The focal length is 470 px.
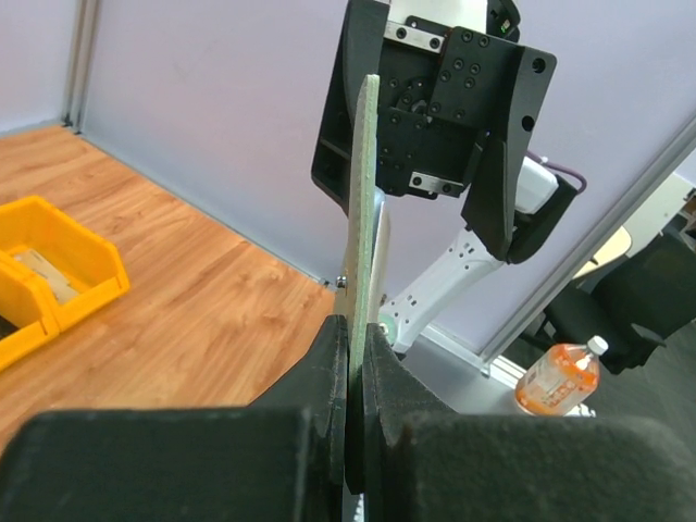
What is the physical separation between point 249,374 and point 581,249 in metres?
0.609

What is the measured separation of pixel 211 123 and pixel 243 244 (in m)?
0.251

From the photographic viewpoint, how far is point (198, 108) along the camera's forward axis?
0.937 metres

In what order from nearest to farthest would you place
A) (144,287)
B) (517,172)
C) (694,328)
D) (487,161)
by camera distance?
(517,172)
(487,161)
(144,287)
(694,328)

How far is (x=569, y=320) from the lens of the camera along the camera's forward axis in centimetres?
228.0

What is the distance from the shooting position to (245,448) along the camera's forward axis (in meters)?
0.032

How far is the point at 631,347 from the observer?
2239 mm

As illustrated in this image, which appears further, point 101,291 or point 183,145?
point 183,145

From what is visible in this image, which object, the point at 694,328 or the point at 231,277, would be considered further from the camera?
the point at 694,328

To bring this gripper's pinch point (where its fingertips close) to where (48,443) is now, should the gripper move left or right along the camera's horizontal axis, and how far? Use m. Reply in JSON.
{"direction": "left", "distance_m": 0.024}

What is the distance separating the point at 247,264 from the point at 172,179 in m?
0.302

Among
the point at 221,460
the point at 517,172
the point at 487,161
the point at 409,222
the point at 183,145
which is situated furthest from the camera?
the point at 183,145

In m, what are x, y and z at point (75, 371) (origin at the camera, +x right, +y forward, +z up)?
(-0.337, 0.583, -0.137)

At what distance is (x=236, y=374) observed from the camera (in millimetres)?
687

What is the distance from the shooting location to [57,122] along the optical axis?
38.29 inches

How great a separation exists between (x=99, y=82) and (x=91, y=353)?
632 mm

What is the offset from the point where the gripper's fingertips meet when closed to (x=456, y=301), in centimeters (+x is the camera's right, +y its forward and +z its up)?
(22.1, 81.4, -6.4)

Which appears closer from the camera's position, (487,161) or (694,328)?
(487,161)

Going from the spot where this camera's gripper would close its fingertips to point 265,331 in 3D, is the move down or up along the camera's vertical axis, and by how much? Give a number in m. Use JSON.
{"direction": "down", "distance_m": 0.096}

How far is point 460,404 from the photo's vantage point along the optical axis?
866 millimetres

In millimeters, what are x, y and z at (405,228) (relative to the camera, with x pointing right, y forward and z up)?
(114, 931, 63)

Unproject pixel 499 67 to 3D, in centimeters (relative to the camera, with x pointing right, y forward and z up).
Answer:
(8.6, 26.3, 10.9)

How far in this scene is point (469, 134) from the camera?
281 millimetres

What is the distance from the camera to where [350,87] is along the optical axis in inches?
9.58

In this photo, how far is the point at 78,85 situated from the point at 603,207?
104.1 cm

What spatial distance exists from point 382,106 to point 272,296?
0.621 m

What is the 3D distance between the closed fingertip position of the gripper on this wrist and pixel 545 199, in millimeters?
476
